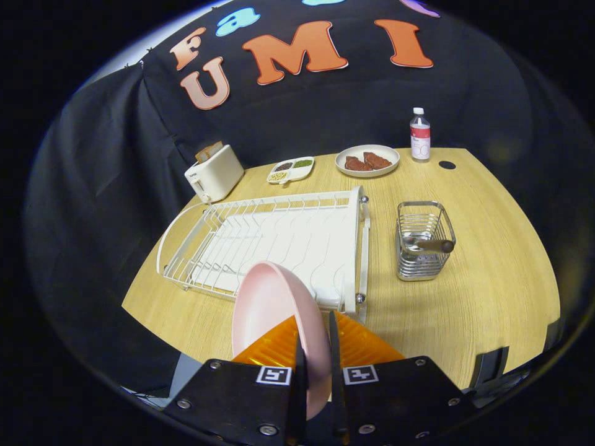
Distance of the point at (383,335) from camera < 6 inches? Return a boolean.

False

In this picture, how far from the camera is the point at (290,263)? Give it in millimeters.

366

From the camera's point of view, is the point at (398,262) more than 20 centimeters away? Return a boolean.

True

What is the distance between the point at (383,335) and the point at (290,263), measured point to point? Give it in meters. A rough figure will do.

0.22

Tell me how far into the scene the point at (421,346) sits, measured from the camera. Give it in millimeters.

181

